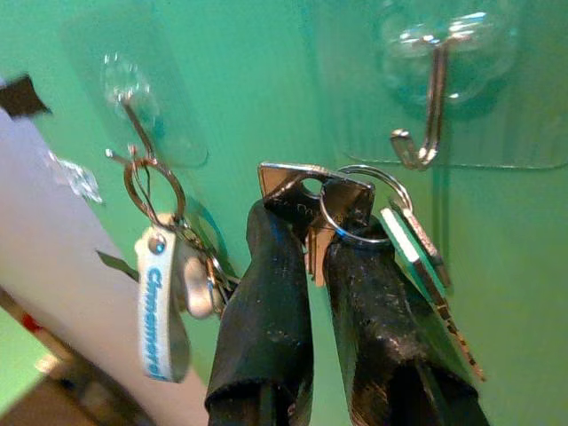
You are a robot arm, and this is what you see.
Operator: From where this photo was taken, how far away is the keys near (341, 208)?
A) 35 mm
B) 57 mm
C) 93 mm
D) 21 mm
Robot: C
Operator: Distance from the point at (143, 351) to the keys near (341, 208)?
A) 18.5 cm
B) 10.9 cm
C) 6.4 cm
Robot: B
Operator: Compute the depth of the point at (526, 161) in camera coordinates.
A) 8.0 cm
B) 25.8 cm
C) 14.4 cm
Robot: A
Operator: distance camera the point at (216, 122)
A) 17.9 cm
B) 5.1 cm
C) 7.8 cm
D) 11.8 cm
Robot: D
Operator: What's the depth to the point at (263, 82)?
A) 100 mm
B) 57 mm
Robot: A
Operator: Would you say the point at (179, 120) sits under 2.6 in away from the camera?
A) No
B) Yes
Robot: A
